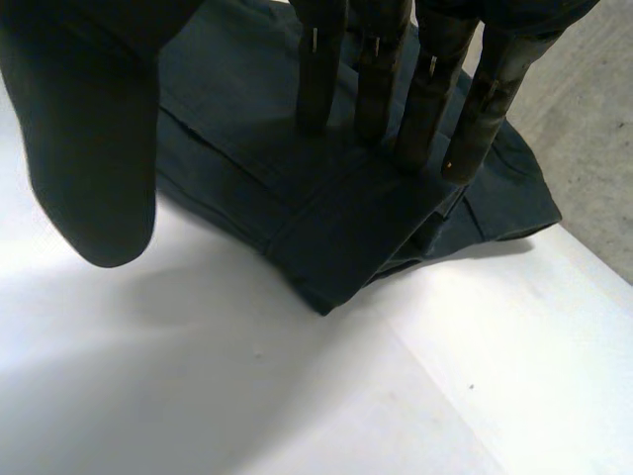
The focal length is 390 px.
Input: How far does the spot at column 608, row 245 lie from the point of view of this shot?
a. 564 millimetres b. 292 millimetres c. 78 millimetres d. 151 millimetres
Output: a. 564 millimetres
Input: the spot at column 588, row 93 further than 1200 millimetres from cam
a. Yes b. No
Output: b. No
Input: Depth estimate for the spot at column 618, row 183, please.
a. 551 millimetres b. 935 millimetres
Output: a. 551 millimetres
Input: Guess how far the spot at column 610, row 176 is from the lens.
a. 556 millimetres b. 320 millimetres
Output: a. 556 millimetres
